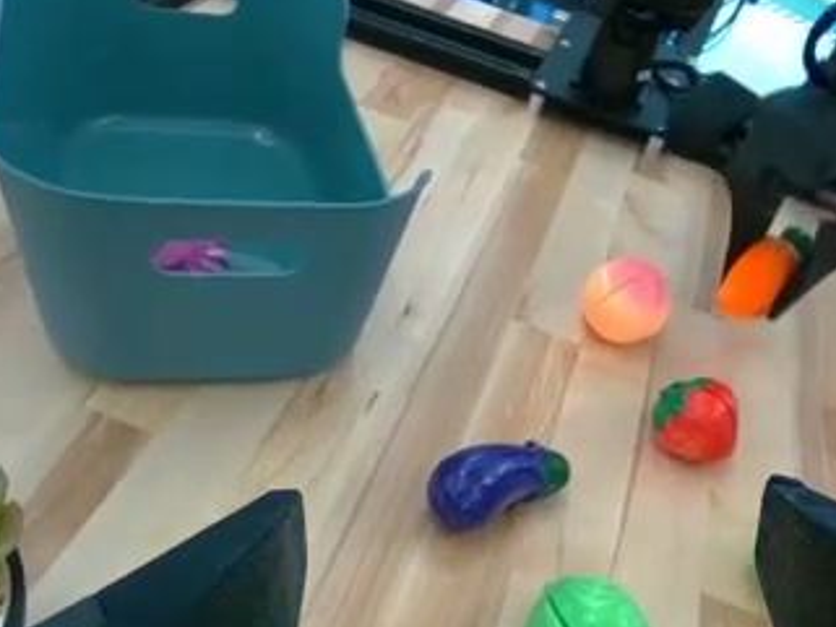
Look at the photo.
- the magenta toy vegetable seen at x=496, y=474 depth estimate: 0.38 meters
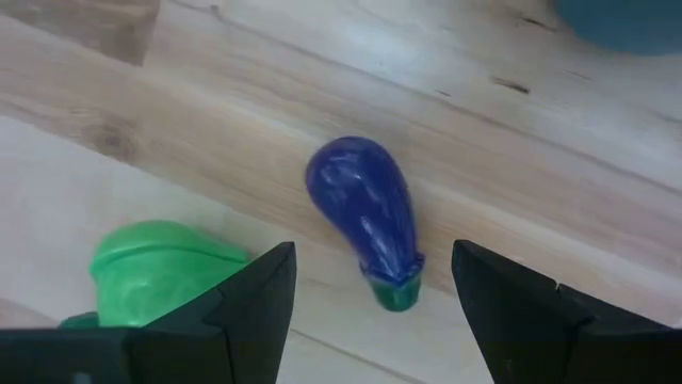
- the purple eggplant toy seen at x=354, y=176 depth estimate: 0.12 meters
